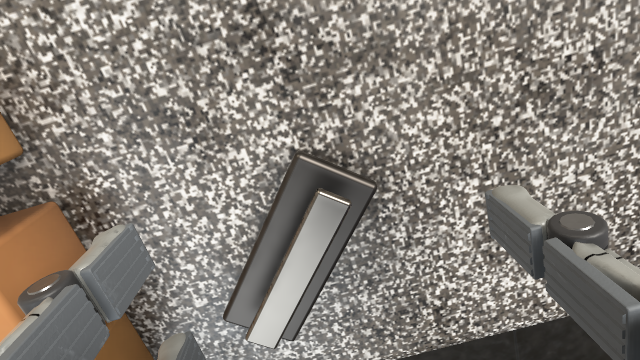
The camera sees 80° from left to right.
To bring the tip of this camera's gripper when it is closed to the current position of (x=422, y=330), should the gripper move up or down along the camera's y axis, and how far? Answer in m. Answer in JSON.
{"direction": "down", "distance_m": 0.062}

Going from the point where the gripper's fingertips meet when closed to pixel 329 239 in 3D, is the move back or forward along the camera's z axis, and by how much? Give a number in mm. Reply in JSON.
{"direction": "forward", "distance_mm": 27}

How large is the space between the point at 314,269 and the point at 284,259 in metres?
0.015

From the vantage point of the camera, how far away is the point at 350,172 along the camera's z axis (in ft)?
0.614

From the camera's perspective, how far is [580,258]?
3.90 inches

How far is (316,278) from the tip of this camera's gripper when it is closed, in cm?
6.0

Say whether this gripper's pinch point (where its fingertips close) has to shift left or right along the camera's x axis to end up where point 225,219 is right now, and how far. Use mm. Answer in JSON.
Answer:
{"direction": "left", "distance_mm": 52}

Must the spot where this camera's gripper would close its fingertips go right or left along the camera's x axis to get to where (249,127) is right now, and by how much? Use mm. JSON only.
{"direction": "left", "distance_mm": 36}

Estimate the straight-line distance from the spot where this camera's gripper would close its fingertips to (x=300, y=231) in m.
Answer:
0.029

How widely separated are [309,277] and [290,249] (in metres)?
0.018

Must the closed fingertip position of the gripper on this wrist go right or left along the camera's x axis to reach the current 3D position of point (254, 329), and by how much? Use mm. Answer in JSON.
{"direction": "left", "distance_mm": 37}

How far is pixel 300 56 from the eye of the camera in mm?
171

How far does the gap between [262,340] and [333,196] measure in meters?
0.090

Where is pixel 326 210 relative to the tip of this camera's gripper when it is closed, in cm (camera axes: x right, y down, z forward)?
(0.0, -1.7, 2.2)

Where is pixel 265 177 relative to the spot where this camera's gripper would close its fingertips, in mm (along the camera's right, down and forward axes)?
(-30, -32, 41)

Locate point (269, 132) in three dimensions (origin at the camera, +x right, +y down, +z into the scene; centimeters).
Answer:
(-2.4, -2.3, 18.3)

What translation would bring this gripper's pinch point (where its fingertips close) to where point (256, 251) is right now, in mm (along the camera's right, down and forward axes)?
(-36, 7, 48)

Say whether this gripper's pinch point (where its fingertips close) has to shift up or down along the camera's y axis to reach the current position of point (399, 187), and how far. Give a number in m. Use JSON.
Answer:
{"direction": "up", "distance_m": 0.027}

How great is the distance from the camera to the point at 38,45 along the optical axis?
164mm

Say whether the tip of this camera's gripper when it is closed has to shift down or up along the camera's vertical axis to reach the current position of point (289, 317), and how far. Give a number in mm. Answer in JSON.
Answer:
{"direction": "down", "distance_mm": 40}
